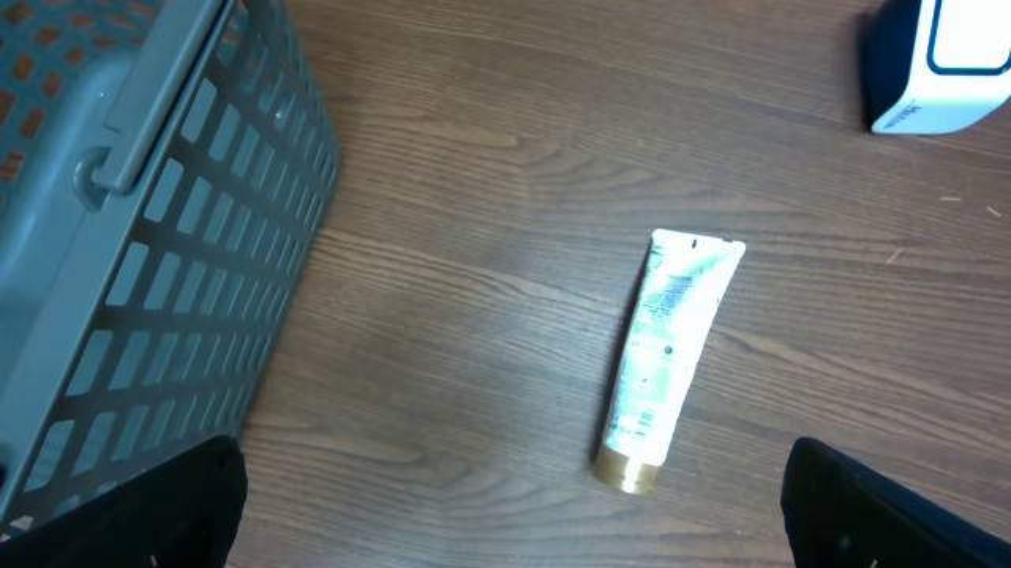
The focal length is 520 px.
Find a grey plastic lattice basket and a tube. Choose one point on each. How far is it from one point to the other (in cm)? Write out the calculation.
Grey plastic lattice basket: at (169, 139), depth ≈ 18.9 cm
Tube: at (692, 261), depth ≈ 42.4 cm
Gap across the image ≈ 28.0 cm
Depth gap = 42.4 − 18.9 = 23.5 cm
Distance = √(gap across the image² + depth gap²) = √(28.0² + 23.5²) = 36.6 cm
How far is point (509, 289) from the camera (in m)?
0.442
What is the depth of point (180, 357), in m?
0.272
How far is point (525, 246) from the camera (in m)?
0.448
